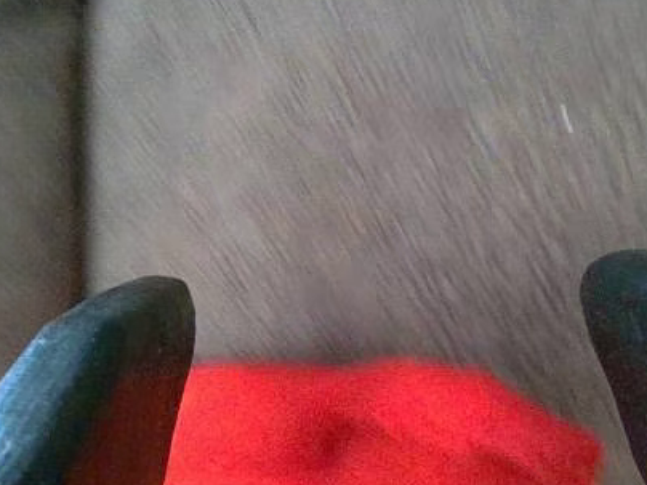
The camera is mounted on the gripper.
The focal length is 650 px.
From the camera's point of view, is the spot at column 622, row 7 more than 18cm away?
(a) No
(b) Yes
a
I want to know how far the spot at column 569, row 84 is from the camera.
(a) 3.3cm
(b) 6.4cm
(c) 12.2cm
c
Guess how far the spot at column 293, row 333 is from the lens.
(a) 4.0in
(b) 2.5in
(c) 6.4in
c
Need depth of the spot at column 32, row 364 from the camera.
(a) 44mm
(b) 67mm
b
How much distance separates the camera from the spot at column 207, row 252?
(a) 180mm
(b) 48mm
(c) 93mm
a
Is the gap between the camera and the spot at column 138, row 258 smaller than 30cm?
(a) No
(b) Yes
b
